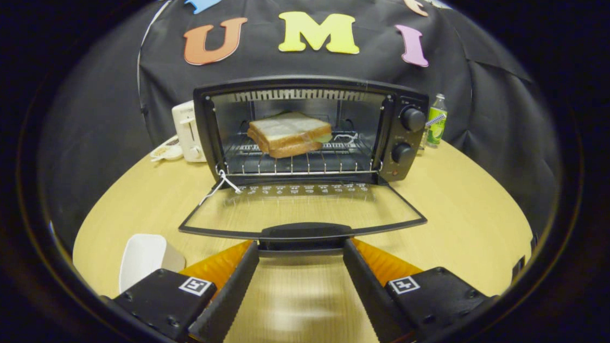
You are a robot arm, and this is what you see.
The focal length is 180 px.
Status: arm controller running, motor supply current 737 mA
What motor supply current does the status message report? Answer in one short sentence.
The motor supply current is 737 mA.
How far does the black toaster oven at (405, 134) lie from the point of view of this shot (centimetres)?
22.8
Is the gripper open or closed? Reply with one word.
Open
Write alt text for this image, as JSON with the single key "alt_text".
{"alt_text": "Wide-angle view from a gripper of an open toaster oven holding a sandwich on a light wooden table"}
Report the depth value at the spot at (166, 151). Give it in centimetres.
39.8
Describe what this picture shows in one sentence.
A gripper faces a black toaster oven with its door down and a sandwich inside, on a light wooden table in front of a dark backdrop with colorful letters.
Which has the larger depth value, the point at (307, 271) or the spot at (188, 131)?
spot at (188, 131)
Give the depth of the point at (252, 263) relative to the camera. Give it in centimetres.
11.3
